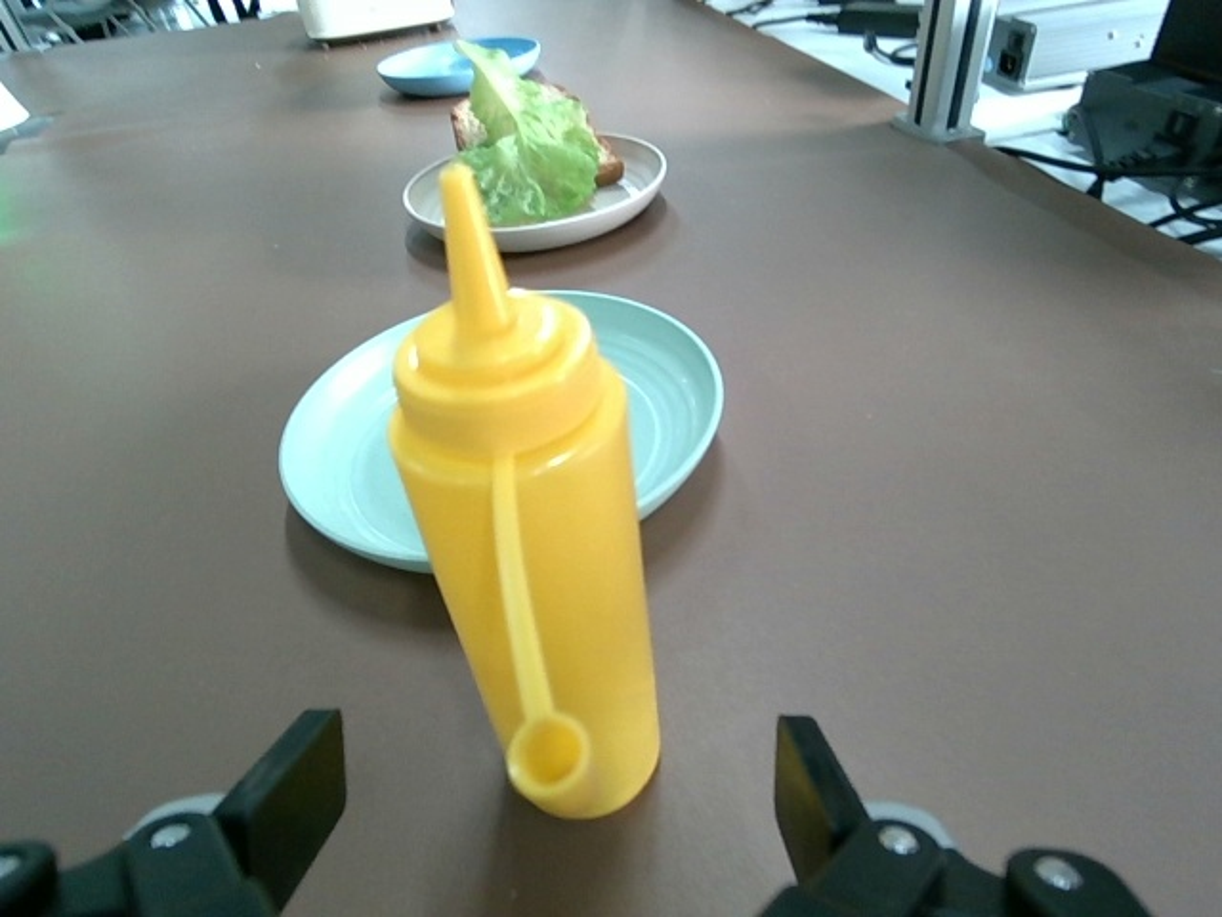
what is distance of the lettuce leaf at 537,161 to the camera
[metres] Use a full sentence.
The z-distance from the camera to the lettuce leaf at 537,161 is 0.542 metres.
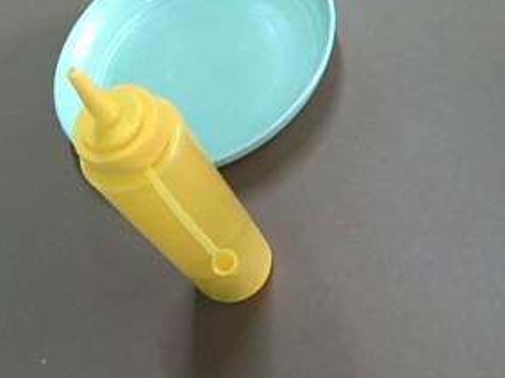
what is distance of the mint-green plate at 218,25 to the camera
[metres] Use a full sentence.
The z-distance from the camera to the mint-green plate at 218,25 is 0.484 metres.
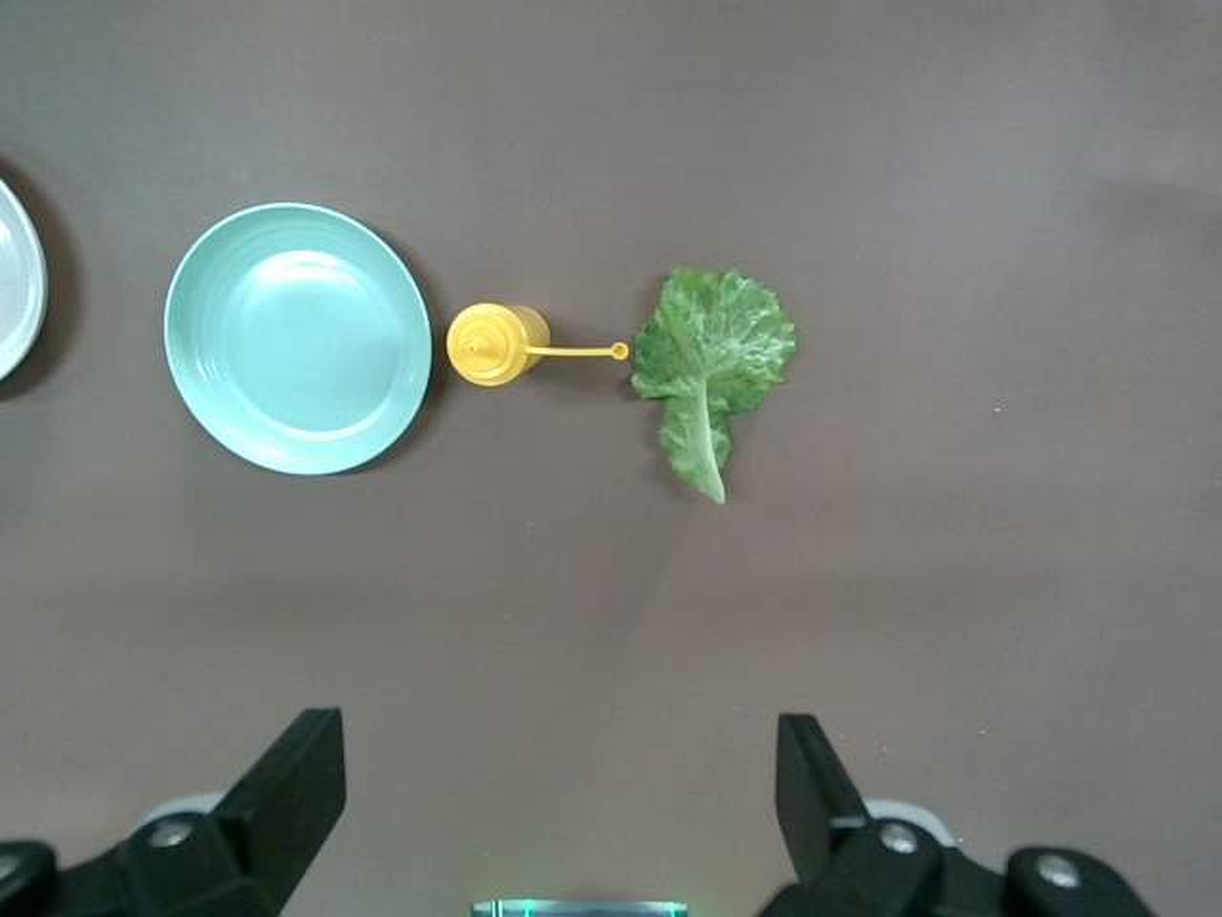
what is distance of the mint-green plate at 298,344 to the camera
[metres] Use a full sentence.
The z-distance from the camera to the mint-green plate at 298,344 is 0.563 metres.
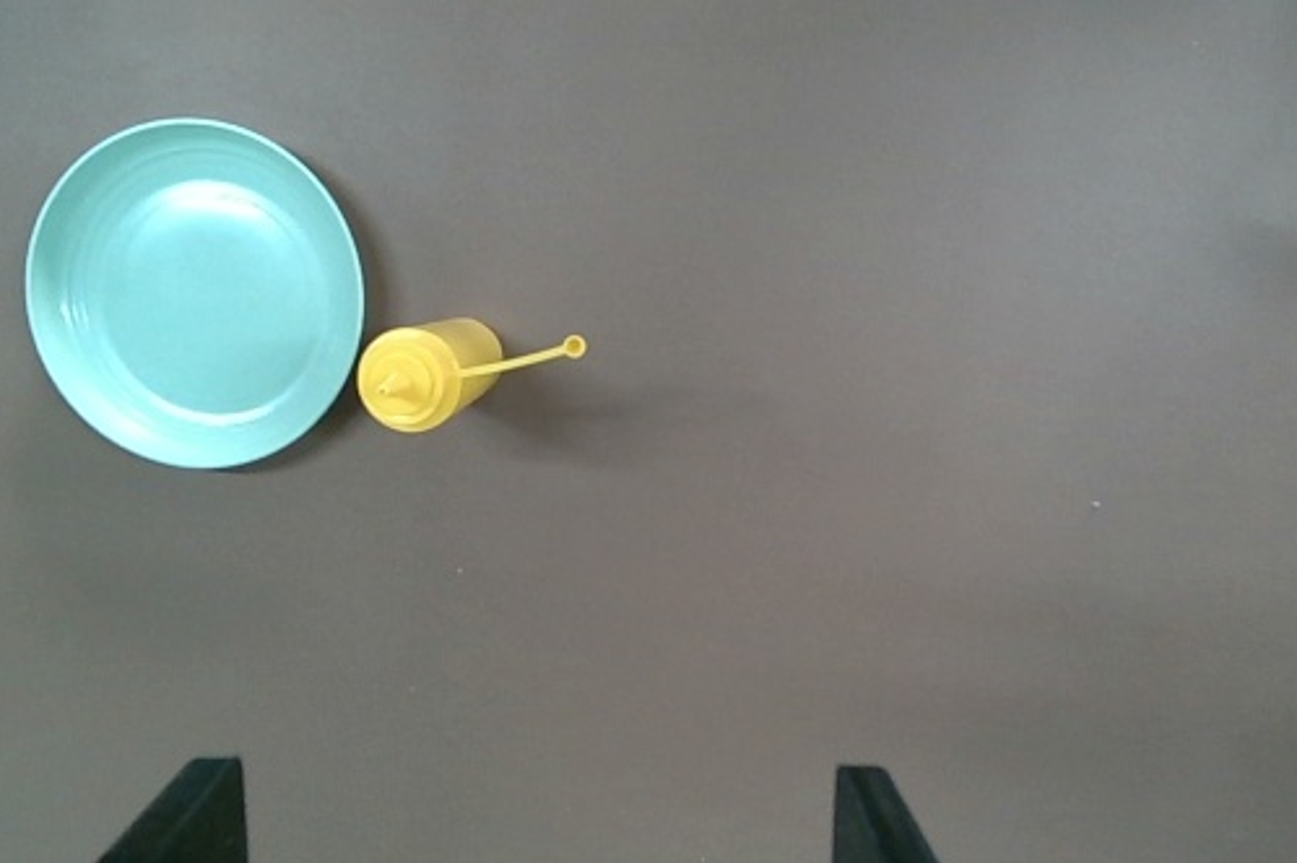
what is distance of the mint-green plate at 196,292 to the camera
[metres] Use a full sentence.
The z-distance from the camera to the mint-green plate at 196,292 is 0.592 metres.
